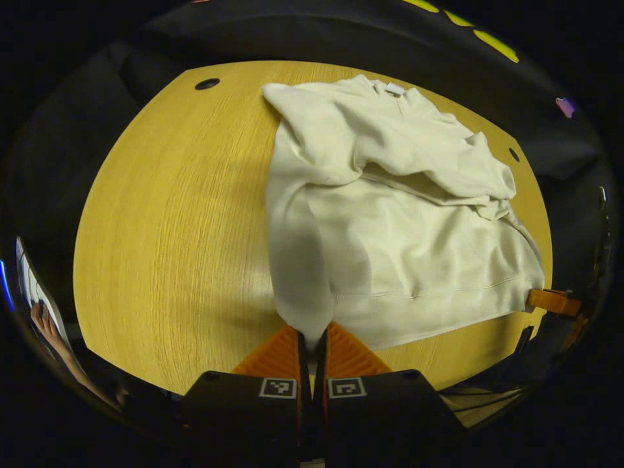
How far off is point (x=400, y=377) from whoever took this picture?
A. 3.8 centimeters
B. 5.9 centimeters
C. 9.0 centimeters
B

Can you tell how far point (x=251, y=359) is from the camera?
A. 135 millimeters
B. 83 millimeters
B

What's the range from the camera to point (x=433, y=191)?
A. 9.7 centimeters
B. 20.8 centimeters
B

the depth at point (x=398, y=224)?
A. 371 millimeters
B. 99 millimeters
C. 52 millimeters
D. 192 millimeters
D

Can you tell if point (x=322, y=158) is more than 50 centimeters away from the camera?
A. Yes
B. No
B

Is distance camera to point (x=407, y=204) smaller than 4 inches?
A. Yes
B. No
B

